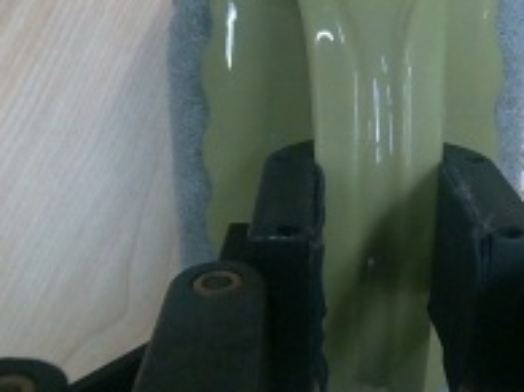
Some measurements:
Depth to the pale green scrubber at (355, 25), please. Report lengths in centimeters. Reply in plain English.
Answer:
Looking through the camera, the pale green scrubber at (355, 25) is about 9.2 cm away.
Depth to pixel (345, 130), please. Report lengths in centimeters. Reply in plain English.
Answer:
Looking through the camera, pixel (345, 130) is about 9.3 cm away.
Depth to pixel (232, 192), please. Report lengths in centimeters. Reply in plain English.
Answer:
Looking through the camera, pixel (232, 192) is about 12.6 cm away.
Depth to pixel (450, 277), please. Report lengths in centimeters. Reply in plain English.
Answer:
Looking through the camera, pixel (450, 277) is about 8.6 cm away.
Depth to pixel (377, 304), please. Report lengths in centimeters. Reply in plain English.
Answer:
Looking through the camera, pixel (377, 304) is about 9.7 cm away.
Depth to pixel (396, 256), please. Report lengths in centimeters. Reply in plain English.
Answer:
Looking through the camera, pixel (396, 256) is about 9.5 cm away.
